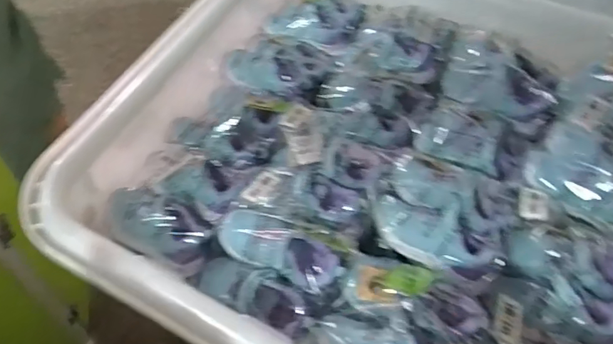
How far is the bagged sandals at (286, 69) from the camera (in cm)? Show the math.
Edges: (224, 58), (330, 72)
True span ≈ 18.7 cm
Span in pixels = √((330 - 224)² + (72 - 58)²) = 107 px
Focal length ≈ 500 px
Depth = focal length × true span / span in pixels = 500 × 18.7 / 107 = 87.4 cm
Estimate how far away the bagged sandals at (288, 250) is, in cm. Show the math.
Edges: (221, 222), (341, 275)
True span ≈ 16.6 cm
Span in pixels = √((341 - 221)² + (275 - 222)²) = 131 px
Depth = focal length × true span / span in pixels = 500 × 16.6 / 131 = 63.4 cm
